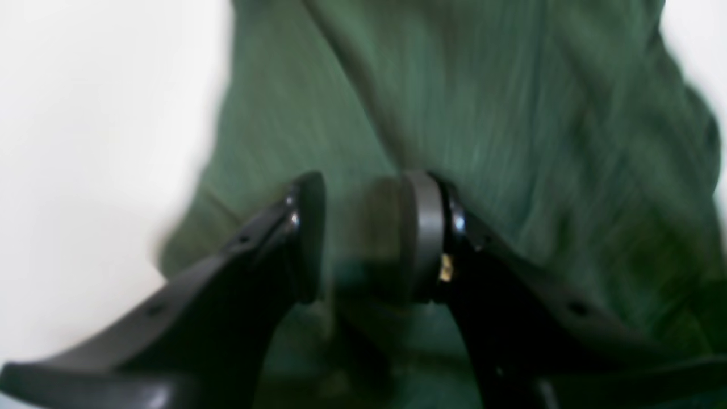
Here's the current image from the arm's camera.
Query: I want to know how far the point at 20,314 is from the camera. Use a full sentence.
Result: Measured from the camera, the point at 20,314 is 16.0 cm away.
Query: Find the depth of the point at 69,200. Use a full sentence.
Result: Along the camera's viewing axis, the point at 69,200 is 15.3 cm out.
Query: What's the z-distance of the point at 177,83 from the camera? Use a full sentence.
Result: In this image, the depth of the point at 177,83 is roughly 14.8 cm.
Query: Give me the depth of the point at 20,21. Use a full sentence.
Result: The estimated depth of the point at 20,21 from the camera is 15.2 cm.
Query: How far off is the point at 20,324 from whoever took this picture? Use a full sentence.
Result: The distance between the camera and the point at 20,324 comes out to 16.0 cm.
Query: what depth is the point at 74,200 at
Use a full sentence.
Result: Along the camera's viewing axis, the point at 74,200 is 15.3 cm out.
